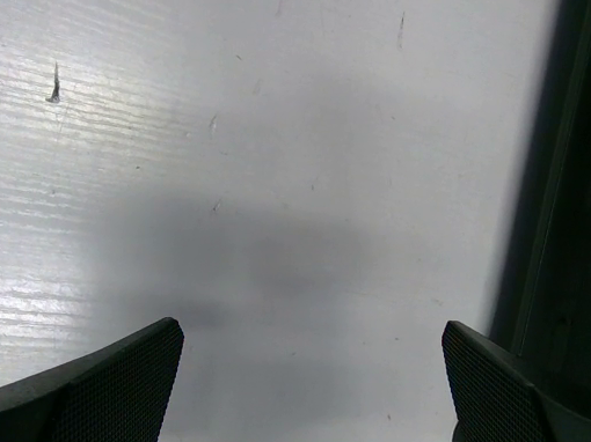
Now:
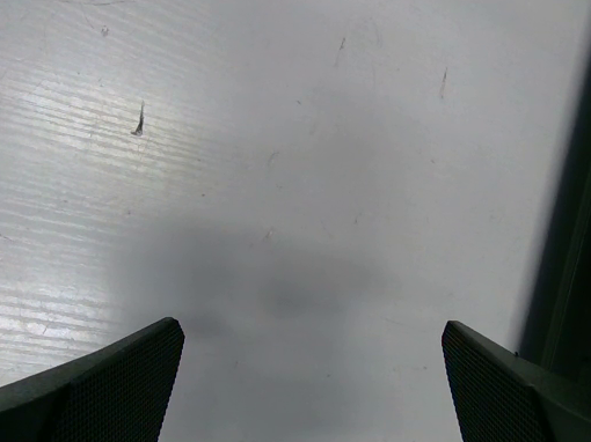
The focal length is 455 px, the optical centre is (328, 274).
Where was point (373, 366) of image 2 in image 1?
[341, 341]
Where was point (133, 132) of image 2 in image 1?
[49, 99]
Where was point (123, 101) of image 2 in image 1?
[32, 62]
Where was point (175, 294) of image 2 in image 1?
[116, 278]
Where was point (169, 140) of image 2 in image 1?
[92, 107]
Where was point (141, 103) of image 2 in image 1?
[55, 65]
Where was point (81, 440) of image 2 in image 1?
on the gripper
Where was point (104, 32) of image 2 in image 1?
out of view
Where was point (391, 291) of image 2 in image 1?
[355, 260]
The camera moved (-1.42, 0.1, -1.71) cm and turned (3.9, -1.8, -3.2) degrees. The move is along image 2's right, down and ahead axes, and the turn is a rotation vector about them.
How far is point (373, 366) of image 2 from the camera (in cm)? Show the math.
In image 1: (341, 341)
Lens distortion: small
With the camera's turn undone = (341, 341) rotated by (-3.9, 1.8, 3.2) degrees = (351, 374)
Parallax in x = 351 - 373 = -22 px
Pixels from centre = 351 - 328 = 23 px
Depth = (focal length * move right - pixels from centre * move ahead) / parallax = (455 * (-1.42) - 23 * (-1.71)) / (-22) = (-646.1 - (-39.33)) / (-22) = -606.77 / (-22) = 27.6 cm
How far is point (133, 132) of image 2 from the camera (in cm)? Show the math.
In image 1: (49, 99)
Lens distortion: small
With the camera's turn undone = (49, 99) rotated by (-3.9, 1.8, 3.2) degrees = (84, 122)
Parallax in x = 84 - 133 = -49 px
Pixels from centre = 84 - 328 = -244 px
Depth = (focal length * move right - pixels from centre * move ahead) / parallax = (455 * (-1.42) - (-244) * (-1.71)) / (-49) = (-646.1 - 417.24) / (-49) = -1063.34 / (-49) = 21.7 cm
